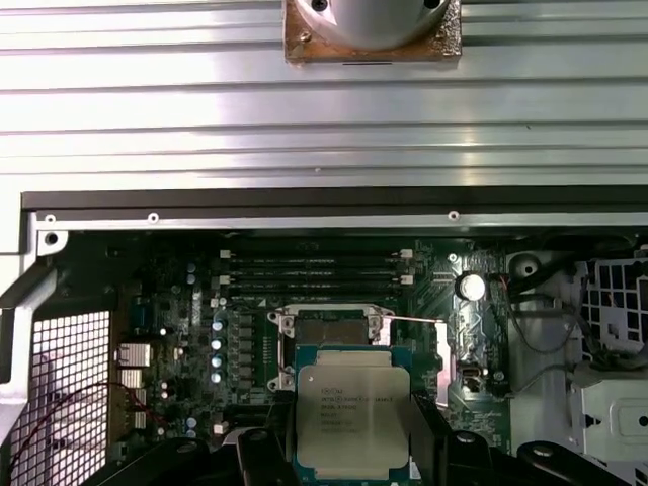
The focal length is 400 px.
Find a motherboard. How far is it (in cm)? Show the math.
Location: (241, 319)
Endpoints: (119, 356), (507, 359)
Span in the image = sqrt((507 - 119)^2 + (359 - 356)^2) = 388 px
Actual span ≈ 30.1 cm
Depth = focal length * actual span / span in the image = 400 * 30.1 / 388 = 31.0 cm
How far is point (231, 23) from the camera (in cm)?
36.6
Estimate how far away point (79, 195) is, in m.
0.185
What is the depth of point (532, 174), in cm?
35.1
